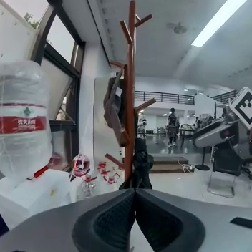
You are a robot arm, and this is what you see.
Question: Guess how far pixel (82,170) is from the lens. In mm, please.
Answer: 1371

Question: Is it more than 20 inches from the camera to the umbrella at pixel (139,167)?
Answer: no

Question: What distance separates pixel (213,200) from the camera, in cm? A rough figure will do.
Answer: 111

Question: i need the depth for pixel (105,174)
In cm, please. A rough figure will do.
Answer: 125

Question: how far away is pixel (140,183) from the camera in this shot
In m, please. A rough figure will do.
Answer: 0.34

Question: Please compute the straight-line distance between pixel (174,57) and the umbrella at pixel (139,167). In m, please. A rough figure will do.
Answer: 3.06

